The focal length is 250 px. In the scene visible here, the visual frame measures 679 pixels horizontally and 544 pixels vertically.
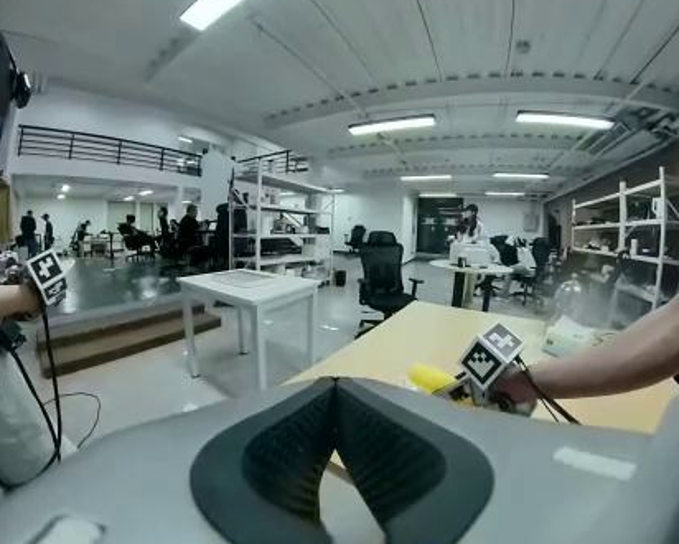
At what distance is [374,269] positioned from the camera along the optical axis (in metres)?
2.667

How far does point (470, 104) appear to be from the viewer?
266.6 centimetres

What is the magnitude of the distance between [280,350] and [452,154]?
15.525ft

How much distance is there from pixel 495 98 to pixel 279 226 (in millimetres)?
3374

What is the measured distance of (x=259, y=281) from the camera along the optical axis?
1.537m

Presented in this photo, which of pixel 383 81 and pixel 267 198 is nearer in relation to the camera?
pixel 383 81

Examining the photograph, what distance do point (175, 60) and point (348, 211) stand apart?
4410mm

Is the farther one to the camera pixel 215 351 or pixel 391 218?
pixel 391 218

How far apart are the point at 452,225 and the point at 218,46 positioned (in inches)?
201.87

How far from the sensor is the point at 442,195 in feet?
16.822

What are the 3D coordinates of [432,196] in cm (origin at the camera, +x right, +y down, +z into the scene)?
(209.0, -165.8, 521.0)

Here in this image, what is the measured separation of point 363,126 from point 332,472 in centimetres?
348.7

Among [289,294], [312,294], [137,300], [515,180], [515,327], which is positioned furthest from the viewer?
[515,180]

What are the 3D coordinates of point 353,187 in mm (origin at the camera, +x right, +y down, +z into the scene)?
(327, -1926, 5409)

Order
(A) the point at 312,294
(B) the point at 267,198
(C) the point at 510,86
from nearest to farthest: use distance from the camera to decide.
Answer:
1. (A) the point at 312,294
2. (C) the point at 510,86
3. (B) the point at 267,198

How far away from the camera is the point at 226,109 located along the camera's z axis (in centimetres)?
280.3

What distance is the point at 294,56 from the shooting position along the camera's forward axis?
1953mm

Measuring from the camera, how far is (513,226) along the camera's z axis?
4837mm

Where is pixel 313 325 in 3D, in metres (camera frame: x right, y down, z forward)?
(-0.170, 0.362, 1.643)

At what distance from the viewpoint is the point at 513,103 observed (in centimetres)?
239.2

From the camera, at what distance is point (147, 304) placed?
93.28 inches

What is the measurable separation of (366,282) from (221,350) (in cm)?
156.7
